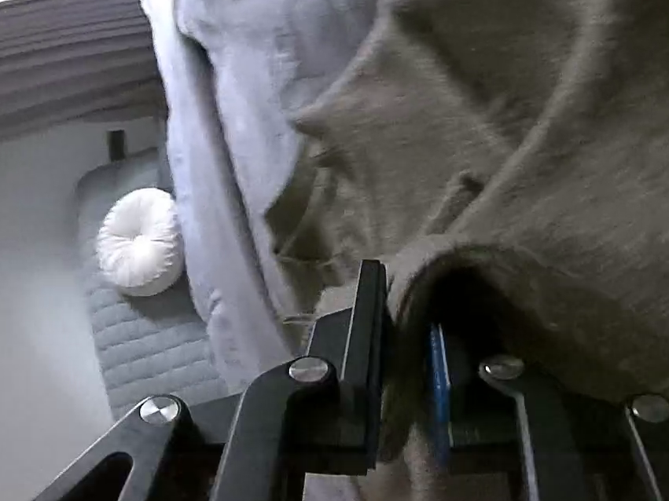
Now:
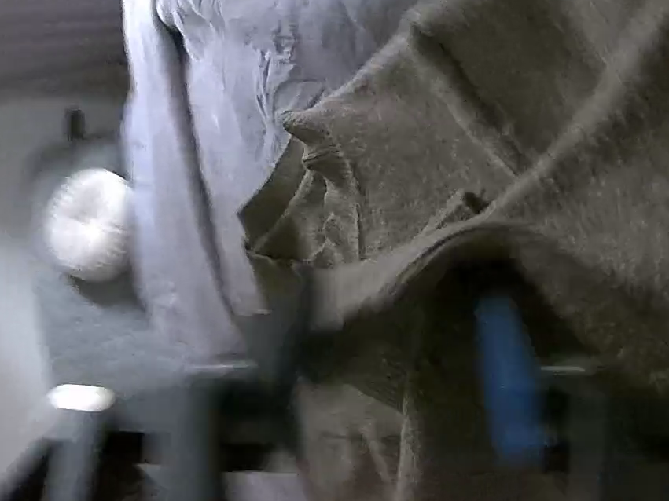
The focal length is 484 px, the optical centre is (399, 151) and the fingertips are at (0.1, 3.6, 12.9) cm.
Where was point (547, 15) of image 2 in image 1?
out of view
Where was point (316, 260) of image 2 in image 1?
[339, 258]
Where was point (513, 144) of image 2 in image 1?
[506, 118]
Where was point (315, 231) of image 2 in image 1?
[335, 228]
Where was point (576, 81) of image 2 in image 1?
[556, 37]
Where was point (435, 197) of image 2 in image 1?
[435, 183]
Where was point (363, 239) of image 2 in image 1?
[377, 233]
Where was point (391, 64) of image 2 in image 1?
[378, 49]
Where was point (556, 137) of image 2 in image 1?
[545, 104]
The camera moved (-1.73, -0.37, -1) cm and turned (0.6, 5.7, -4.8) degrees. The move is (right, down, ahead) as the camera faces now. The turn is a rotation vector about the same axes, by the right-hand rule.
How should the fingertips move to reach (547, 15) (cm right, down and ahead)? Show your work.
Same point in image 1: out of view, so can't triangulate
Estimated depth ≈ 11.2 cm
Right of the camera ≈ 3.7 cm
Down from the camera ≈ -3.4 cm
From the fingertips = (right, down, depth) − fingertips = (3.7, -3.4, 11.2) − (0.1, 3.6, 12.9) = (3.6, -7.0, -1.7) cm
Is that point where the fingertips would close? no
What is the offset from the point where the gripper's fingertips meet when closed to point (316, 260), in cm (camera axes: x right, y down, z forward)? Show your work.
Same point in image 1: (339, 258)
Lens distortion: small
Without the rotation = (339, 258) rotated by (-0.6, -5.7, 4.8) degrees = (280, 258)
Parallax in x = 280 − 316 = -36 px
Pixels from centre = 280 − 399 = -119 px
Depth = (focal length × move right − pixels from centre × move ahead) ÷ parallax = (484 × (-1.73) − (-119) × (-1)) ÷ (-36) = (-837.32 − 119) ÷ (-36) = -956.32 ÷ (-36) = 26.6 cm
Right of the camera ≈ -4.7 cm
Down from the camera ≈ 6.1 cm
From the fingertips = (right, down, depth) − fingertips = (-4.7, 6.1, 26.6) − (0.1, 3.6, 12.9) = (-4.8, 2.5, 13.7) cm
Is that point where the fingertips would close? no
